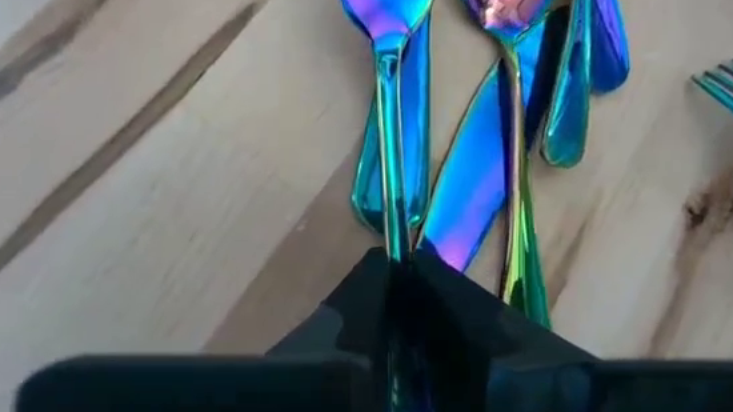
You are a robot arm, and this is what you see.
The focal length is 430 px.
In this photo, of the spot at <44, 255> and the spot at <727, 238>, the more distant one is the spot at <727, 238>.
The camera depth at the blue knife at <467, 184> is 11.1 cm.
The spot at <205, 210> sits 11.2 cm from the camera.
Measured point to point, the spoon at <511, 10> and the blue knife at <467, 184> are 5.0 cm apart.
